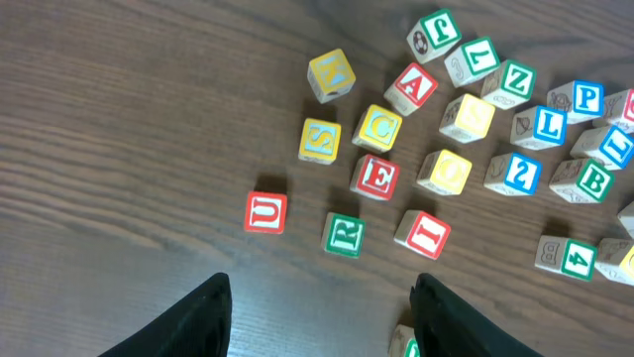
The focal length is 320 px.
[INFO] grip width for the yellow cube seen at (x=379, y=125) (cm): 3.3
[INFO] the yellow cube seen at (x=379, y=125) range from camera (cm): 26.4
